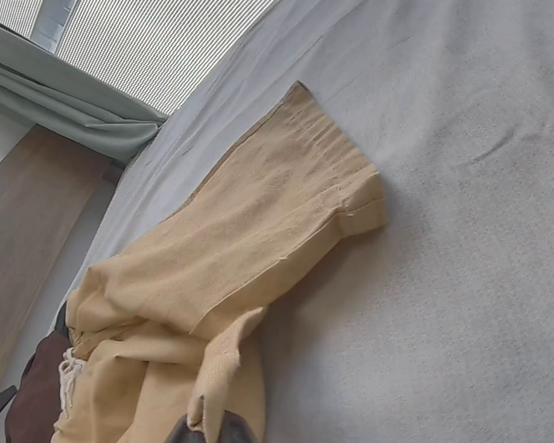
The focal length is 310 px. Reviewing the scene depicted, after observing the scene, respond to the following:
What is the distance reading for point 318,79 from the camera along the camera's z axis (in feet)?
1.02

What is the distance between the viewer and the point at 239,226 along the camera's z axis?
0.22 m

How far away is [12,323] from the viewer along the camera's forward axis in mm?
701

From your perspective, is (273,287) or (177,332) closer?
(273,287)

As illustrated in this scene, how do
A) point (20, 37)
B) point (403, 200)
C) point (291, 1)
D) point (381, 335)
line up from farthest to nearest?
point (20, 37), point (291, 1), point (403, 200), point (381, 335)

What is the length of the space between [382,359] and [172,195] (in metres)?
0.42

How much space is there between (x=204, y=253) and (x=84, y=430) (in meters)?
0.24

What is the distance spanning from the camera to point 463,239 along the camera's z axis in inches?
4.84

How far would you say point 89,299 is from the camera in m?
0.29

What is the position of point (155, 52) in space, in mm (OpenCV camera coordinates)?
(-439, -661, 1071)

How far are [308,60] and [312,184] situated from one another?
0.23 metres

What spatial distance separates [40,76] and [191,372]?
1.31 m

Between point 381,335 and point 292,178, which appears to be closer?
point 381,335

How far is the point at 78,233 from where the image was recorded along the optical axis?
1.02 metres

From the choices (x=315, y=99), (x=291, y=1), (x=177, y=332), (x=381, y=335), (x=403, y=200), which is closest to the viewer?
(x=381, y=335)

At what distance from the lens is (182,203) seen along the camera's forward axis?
41.9cm

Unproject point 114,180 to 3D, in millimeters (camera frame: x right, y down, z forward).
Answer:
(-710, -193, 1260)

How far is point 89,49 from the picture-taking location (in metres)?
1.02

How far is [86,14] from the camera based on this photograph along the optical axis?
3.045 feet

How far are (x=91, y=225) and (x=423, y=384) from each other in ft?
4.10

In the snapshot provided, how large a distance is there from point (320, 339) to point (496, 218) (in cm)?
9.3

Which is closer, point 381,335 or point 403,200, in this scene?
point 381,335

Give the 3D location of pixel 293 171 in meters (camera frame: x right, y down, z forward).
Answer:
(0.013, -0.037, 0.233)
